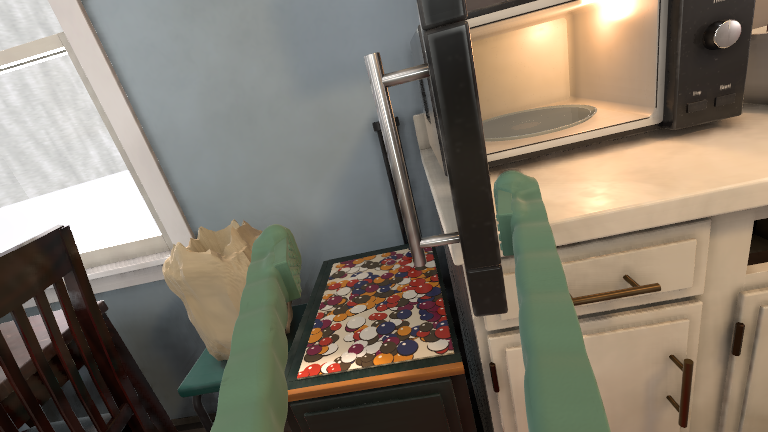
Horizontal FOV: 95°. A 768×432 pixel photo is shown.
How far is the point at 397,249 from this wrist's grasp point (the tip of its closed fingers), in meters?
0.862

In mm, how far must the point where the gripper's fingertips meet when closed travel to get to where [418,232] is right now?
132

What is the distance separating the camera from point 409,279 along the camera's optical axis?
0.858 metres

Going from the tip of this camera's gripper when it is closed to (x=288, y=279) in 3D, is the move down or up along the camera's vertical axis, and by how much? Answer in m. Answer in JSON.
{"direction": "down", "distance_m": 0.023}

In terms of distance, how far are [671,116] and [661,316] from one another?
347mm

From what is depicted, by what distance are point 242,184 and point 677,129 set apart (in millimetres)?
1083

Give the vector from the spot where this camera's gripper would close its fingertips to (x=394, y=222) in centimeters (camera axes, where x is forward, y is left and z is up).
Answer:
(95.9, -2.9, -1.9)

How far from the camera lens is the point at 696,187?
0.446m

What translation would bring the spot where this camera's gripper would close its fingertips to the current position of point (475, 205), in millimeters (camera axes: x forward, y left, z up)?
(90, -64, 10)

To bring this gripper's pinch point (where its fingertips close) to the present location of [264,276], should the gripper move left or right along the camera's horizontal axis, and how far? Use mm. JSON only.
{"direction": "left", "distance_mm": 50}

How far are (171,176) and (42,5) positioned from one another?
103.709 ft

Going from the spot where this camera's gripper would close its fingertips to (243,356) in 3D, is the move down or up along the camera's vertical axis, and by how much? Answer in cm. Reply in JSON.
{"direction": "down", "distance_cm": 3.5}

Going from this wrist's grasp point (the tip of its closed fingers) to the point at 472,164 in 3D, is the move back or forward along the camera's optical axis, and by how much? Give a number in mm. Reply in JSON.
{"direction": "forward", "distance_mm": 79}

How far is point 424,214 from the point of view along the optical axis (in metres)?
1.120

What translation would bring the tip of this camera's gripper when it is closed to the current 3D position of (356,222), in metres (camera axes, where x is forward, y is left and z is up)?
(0.963, 0.093, -0.019)

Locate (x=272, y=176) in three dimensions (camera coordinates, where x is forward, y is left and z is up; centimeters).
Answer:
(108.7, 34.2, 12.1)

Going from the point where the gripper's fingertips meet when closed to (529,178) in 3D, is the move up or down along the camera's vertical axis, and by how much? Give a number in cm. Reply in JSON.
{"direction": "up", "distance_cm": 1.8}

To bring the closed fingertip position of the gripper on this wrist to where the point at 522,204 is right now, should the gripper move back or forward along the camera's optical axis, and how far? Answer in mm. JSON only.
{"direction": "back", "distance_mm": 40}

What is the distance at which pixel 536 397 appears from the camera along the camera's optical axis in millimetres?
63

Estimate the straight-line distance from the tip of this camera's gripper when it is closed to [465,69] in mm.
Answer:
121
